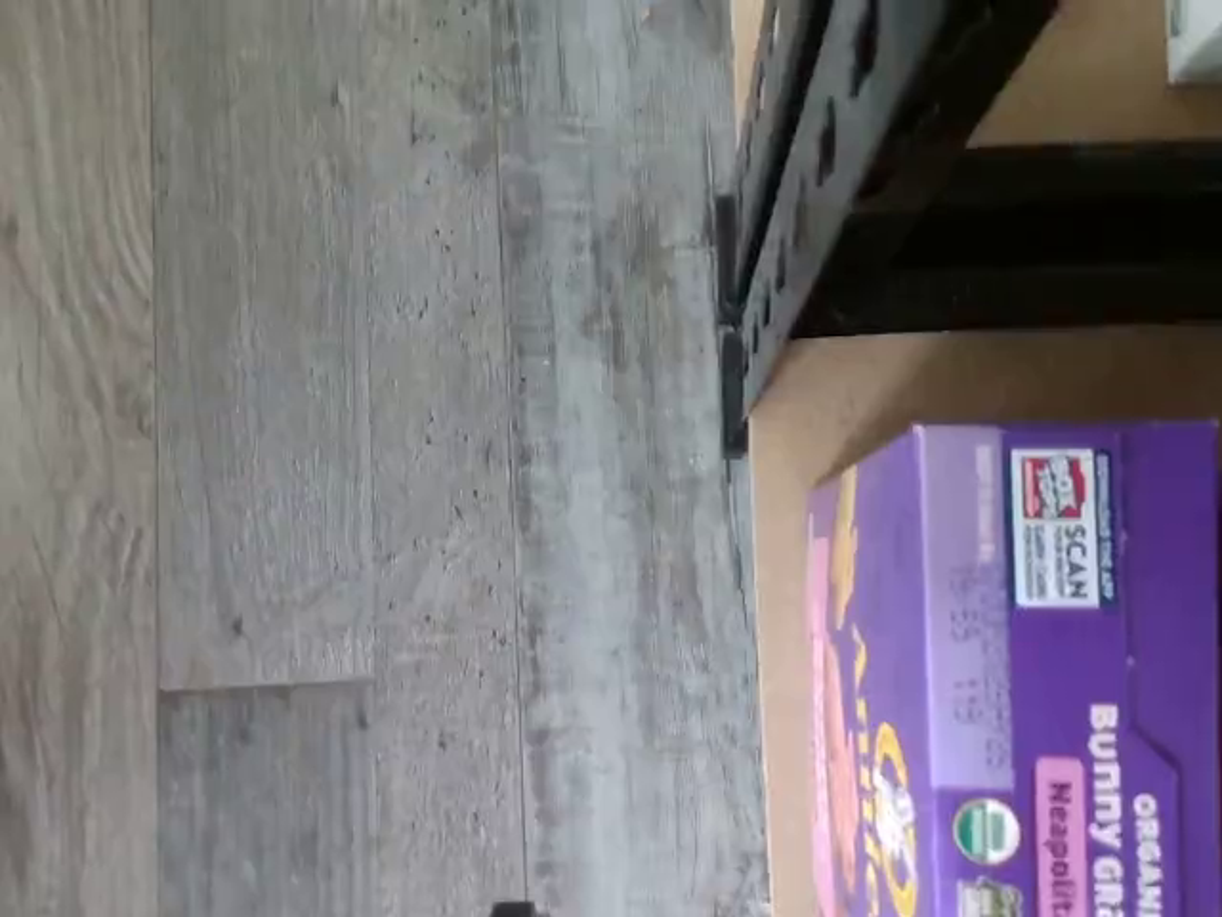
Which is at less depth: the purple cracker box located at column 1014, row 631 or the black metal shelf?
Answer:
Comparing the purple cracker box located at column 1014, row 631 and the black metal shelf, the smaller distance from the camera belongs to the purple cracker box.
